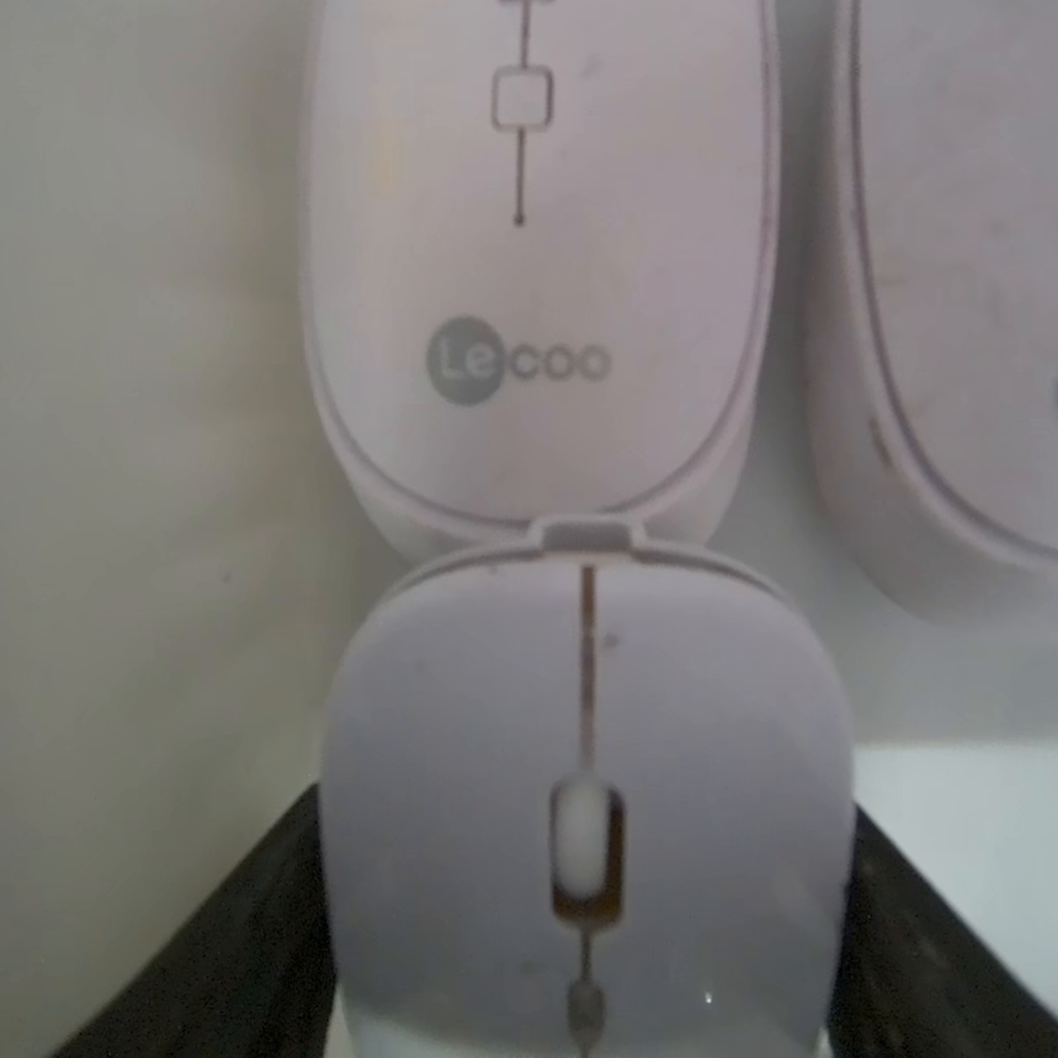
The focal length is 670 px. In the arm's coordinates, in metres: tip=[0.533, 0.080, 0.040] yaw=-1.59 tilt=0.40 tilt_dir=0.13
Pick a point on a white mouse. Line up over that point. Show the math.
White mouse: pixel (586, 796)
Spot straight below the gripper: (580, 832)
Offset right in the image ≈ 0.002 m
Offset up in the image ≈ 0.021 m
Image right, in the arm's axes = (cos(yaw), sin(yaw)) = (cos(-1.59), sin(-1.59)) = (-0.019, -1.000)
Image up, in the arm's axes = (-sin(yaw), cos(yaw)) = (1.000, -0.019)
Move = offset right * image right + offset up * image up = 0.002 * (-0.019, -1.000) + 0.021 * (1.000, -0.019) = (0.021, -0.002) m
Goal = tip + move = (0.533, 0.080) + (0.021, -0.002) = (0.554, 0.078) m
Length of the move = sqrt(0.021^2 + (-0.002)^2) = 0.021 m
Lined up before moving (within 0.02 m)? 0.021 >= 0.02, so no
